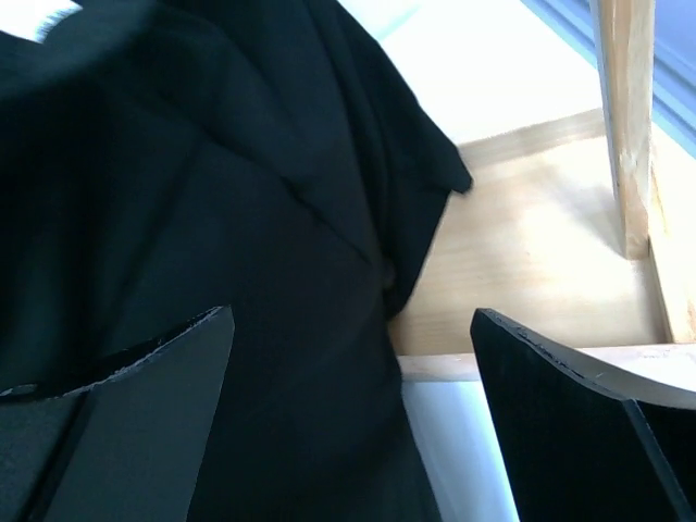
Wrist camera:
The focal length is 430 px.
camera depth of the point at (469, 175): 43 centimetres
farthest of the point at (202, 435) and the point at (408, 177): the point at (408, 177)
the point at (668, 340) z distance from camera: 31 centimetres
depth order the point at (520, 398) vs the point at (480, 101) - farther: the point at (480, 101)
